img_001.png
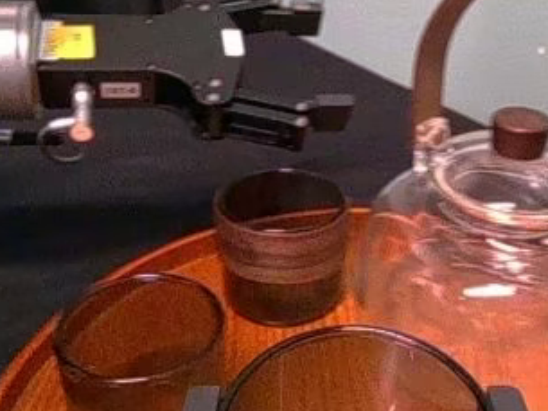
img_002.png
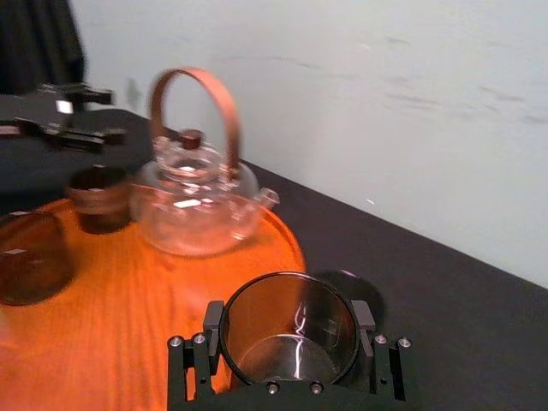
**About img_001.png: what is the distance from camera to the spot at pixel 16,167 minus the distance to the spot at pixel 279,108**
21.4 centimetres behind.

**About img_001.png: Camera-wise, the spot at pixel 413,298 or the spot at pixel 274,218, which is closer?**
The spot at pixel 413,298, by the look of it.

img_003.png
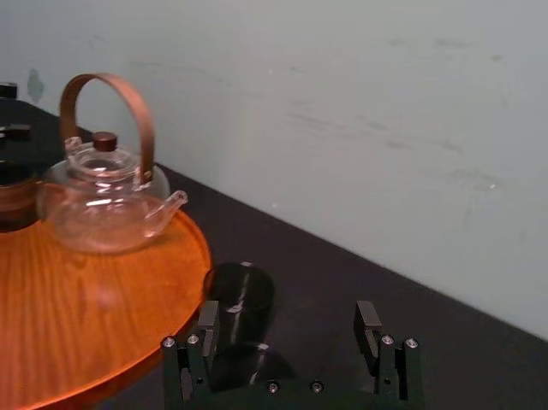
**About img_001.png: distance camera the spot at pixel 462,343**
The depth is 29.6 centimetres.

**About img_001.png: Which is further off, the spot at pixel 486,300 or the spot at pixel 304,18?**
It's the spot at pixel 304,18.

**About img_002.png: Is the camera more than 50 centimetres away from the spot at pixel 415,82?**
no

